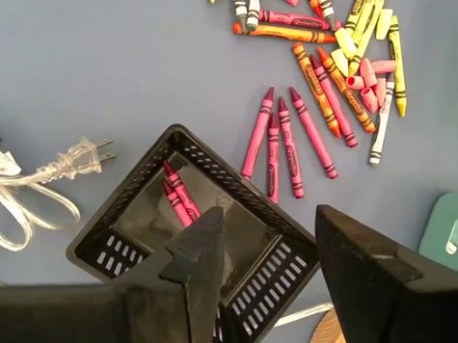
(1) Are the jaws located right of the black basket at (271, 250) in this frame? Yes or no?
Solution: No
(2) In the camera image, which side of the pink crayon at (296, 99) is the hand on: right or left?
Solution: Left
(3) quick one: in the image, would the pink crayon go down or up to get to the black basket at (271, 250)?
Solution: Down
